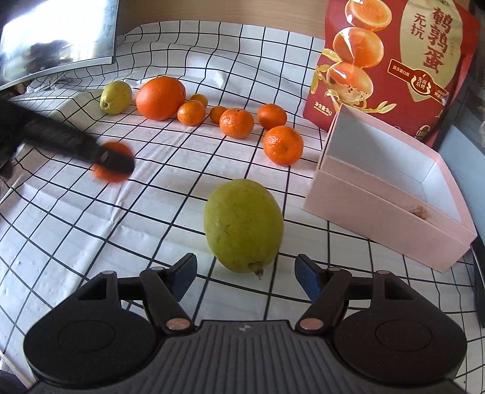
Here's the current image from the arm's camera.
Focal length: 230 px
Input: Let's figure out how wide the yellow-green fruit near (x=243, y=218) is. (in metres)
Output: Probably around 0.053 metres.
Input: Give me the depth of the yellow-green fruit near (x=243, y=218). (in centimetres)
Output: Looks like 14.0 centimetres.
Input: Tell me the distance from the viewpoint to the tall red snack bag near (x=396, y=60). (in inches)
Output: About 9.3 inches.
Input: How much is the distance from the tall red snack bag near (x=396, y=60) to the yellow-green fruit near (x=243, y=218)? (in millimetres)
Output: 341 millimetres or so.
